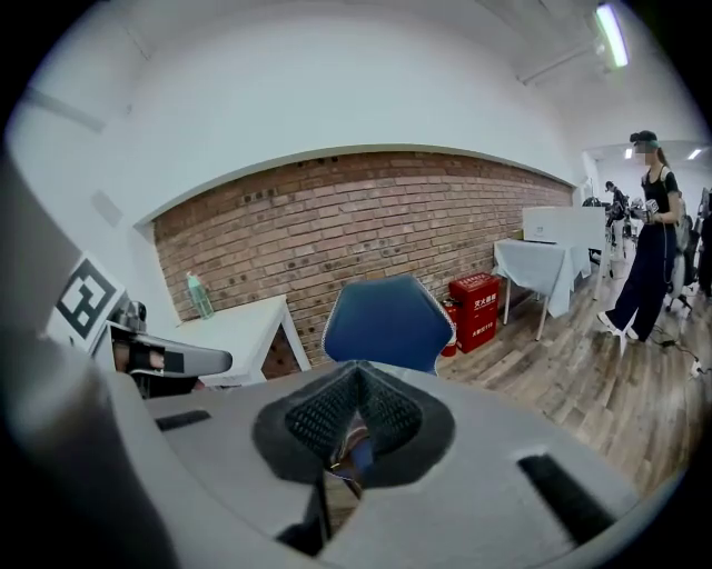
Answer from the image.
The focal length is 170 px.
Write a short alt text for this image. Fisheye view from a gripper in a bright room with a blue chair, white tables and a person wearing a headset.
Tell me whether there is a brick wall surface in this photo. Yes, there is.
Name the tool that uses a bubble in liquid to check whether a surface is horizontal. A spirit level
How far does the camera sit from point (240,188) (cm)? Around 73.1 centimeters
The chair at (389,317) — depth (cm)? Around 57.8 centimeters
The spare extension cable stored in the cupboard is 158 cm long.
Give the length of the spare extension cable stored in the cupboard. 158 cm
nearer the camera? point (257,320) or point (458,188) Point (257,320)
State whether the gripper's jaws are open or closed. Slightly open
